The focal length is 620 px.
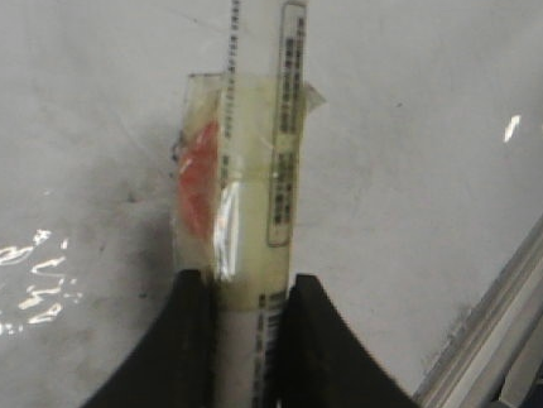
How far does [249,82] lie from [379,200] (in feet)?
0.344

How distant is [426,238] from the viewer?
215 mm

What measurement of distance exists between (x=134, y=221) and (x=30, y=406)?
4.5 cm

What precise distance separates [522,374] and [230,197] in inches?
13.81

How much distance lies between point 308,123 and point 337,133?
0.039 feet

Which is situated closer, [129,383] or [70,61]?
[129,383]

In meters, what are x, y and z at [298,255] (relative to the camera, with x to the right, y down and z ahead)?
(0.008, 0.015, 0.181)

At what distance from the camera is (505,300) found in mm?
230

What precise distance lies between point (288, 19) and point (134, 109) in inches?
2.48

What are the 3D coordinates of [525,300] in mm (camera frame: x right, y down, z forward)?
(92, 34, 234)

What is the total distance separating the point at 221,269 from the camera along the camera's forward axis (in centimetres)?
11.4

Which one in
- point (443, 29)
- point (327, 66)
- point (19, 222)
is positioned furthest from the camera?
point (443, 29)

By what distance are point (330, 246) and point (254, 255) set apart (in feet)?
0.257

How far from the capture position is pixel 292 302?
103 mm

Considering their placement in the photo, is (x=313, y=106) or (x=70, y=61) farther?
(x=313, y=106)

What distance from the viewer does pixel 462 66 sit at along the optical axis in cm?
24.5

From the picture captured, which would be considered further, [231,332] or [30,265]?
[30,265]

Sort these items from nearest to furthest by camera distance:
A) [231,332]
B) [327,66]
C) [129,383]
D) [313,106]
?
[129,383] → [231,332] → [313,106] → [327,66]

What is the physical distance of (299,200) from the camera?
184 mm

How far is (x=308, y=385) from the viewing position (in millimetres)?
86

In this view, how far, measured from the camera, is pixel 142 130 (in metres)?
0.158

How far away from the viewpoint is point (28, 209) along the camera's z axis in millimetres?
138

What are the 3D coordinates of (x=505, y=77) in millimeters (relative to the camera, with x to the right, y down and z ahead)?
(98, -53, 262)
